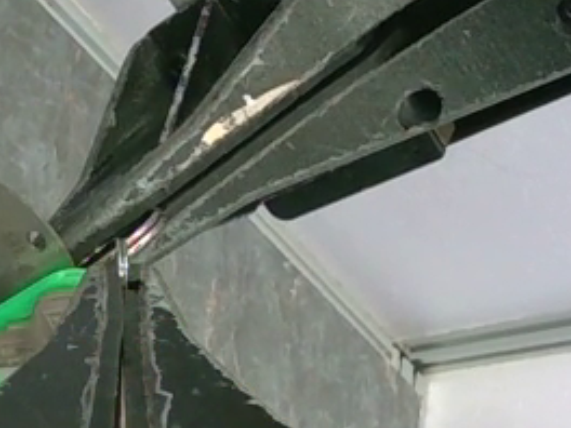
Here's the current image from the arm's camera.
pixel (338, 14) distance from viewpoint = 7 in
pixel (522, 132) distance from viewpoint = 33 in
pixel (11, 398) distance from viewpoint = 4 in
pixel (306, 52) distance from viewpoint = 7 in
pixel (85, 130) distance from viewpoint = 28 in
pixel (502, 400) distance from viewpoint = 40 in
